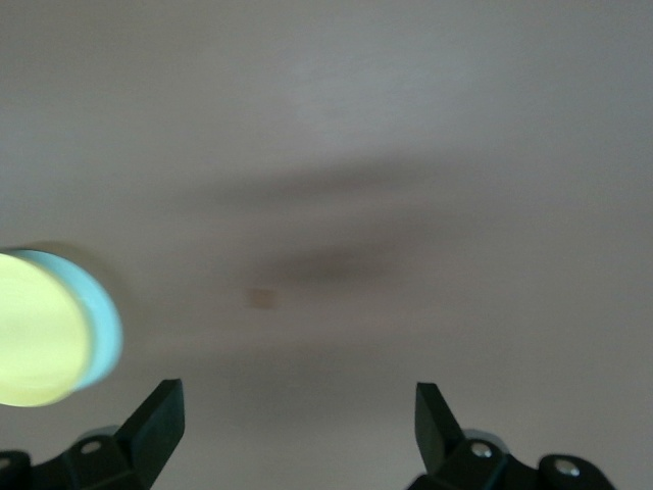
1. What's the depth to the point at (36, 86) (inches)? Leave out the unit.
15.6
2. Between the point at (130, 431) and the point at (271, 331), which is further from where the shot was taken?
point at (271, 331)
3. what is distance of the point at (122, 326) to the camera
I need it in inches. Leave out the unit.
18.3
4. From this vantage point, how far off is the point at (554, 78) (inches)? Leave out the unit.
14.4
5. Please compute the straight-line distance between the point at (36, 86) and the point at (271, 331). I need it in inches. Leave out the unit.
13.9
